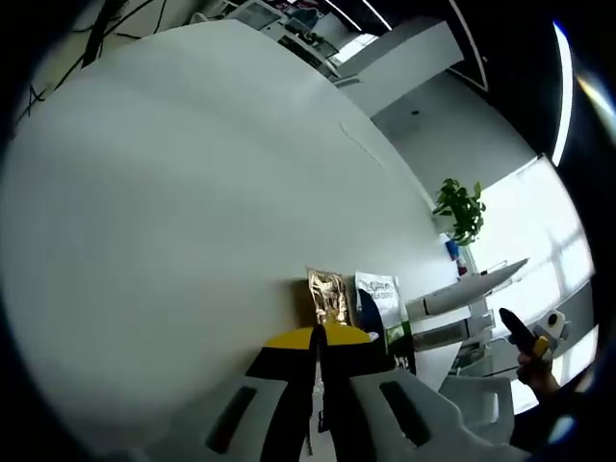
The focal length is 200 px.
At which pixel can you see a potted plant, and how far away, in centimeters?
(460,209), 84.6 centimeters

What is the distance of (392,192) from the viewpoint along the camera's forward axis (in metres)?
0.49

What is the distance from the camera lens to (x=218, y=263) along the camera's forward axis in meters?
0.11

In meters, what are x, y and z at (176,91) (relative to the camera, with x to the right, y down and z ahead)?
(-0.136, -0.139, 0.134)

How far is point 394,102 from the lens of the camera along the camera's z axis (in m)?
3.07

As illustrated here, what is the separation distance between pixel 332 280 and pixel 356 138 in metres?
0.45

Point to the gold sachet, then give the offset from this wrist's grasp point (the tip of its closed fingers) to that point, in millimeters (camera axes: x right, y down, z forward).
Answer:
[327,296], offset (14, 0, 24)

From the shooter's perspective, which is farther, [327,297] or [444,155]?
[444,155]

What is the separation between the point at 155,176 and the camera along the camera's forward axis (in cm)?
10.0

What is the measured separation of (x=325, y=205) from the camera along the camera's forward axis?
0.23 meters

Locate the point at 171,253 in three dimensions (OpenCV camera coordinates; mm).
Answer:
(-78, 13, 93)

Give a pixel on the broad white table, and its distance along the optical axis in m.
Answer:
[192, 192], 0.117 m

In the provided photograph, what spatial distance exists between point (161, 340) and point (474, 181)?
9.813ft

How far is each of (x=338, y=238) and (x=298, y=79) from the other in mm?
475

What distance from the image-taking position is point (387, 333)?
182 millimetres

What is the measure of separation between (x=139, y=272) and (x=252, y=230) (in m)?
0.08

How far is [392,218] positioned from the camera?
38.7cm

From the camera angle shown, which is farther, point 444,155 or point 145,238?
point 444,155

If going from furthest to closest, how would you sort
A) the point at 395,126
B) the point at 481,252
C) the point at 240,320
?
the point at 395,126, the point at 481,252, the point at 240,320

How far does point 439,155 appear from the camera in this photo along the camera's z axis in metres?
2.40
